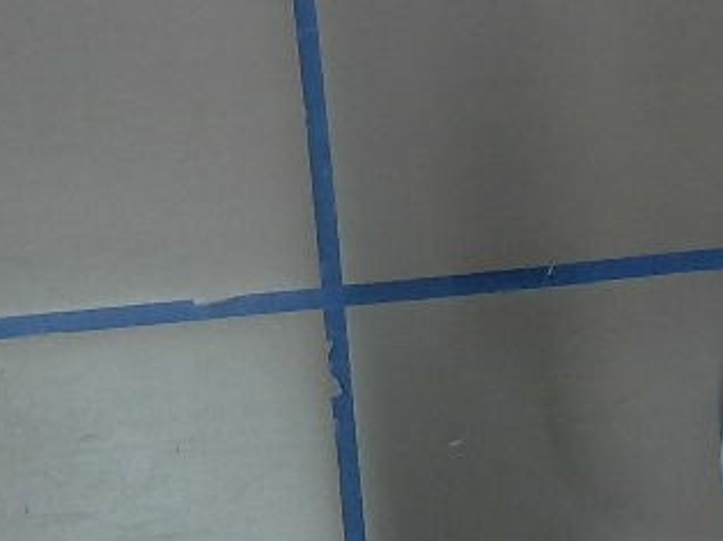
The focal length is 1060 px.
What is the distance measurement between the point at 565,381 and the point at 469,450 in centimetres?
5.6

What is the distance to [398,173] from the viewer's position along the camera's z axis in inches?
19.45

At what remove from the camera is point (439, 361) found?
49.6 centimetres

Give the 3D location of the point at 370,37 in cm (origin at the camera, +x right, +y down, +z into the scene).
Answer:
(0.4, -10.5, 49.3)

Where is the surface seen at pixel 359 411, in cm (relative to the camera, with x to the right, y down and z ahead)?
(-0.1, 6.6, 49.5)

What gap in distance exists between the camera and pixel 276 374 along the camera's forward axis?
49.3 centimetres

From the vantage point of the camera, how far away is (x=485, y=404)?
497 mm

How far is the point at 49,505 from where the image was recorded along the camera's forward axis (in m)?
0.490

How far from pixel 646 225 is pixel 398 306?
121 mm

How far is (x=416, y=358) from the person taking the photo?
19.52 inches

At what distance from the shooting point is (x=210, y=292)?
49.2 cm

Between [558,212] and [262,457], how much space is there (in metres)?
0.179

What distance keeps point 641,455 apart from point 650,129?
5.99 inches

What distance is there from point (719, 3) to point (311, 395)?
0.259 metres

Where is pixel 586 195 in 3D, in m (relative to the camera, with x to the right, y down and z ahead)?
(0.104, -0.034, 0.498)

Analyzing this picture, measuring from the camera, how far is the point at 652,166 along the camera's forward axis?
0.499 metres

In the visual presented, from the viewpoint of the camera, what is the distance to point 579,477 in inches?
19.69

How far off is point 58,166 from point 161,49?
0.071 m
